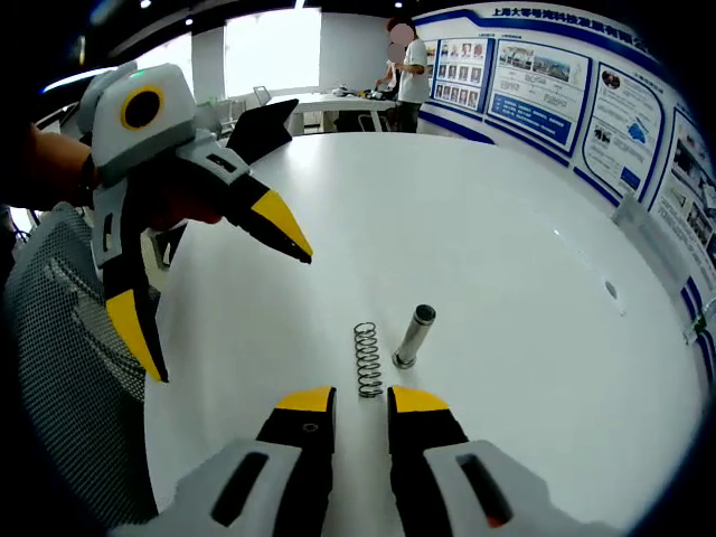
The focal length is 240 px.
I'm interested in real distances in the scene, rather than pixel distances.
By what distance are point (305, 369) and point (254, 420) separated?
0.05 meters

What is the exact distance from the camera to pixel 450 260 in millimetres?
232

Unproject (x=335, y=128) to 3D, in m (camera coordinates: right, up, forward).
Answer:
(-0.287, 1.544, 2.107)

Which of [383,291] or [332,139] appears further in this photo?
[332,139]

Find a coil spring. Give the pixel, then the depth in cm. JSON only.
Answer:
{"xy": [367, 358], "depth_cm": 15.7}

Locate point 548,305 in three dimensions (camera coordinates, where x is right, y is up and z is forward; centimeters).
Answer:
(20.0, -3.2, 19.5)

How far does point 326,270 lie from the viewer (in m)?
0.21

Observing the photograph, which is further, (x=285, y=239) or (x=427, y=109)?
(x=427, y=109)

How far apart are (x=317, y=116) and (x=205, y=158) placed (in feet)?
14.27

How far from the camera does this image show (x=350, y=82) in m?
3.06

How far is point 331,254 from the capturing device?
0.747 ft

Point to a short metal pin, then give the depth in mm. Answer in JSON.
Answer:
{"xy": [412, 336], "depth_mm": 123}

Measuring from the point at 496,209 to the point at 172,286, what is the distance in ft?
1.47

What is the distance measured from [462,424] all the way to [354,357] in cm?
8.9

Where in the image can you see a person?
(410,62)

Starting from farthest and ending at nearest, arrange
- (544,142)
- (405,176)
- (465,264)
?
(544,142)
(405,176)
(465,264)

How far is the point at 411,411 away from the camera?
3.15 inches

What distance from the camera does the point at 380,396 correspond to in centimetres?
13.9

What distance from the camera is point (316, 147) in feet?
1.58

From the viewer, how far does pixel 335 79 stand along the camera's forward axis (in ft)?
9.79
